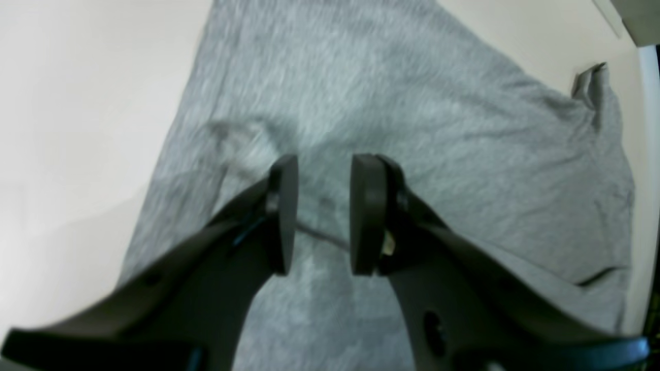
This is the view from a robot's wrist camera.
Query: What distance is the surface at <525, 82> from the camera at?
Result: Around 0.315 metres.
Query: What margin of depth does the surface at <479, 133> have over the surface at <58, 120>?
Result: Around 0.141 metres.
Query: Which one is more in the foreground, the surface at <526, 237> or the surface at <195, 206>?
Result: The surface at <195, 206>.
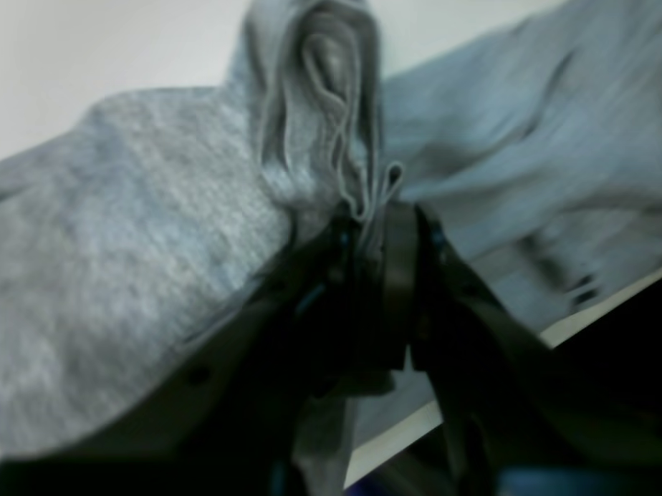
Query: What distance is the surface at <77, 50> from the camera at?
Result: Around 0.156 metres.
Query: What margin of depth does the surface at <401, 27> have over the surface at <59, 174>?
Result: Around 0.043 metres.
Query: Which one is more in the foreground, the surface at <88, 37> or the surface at <413, 35>?
Result: The surface at <88, 37>.
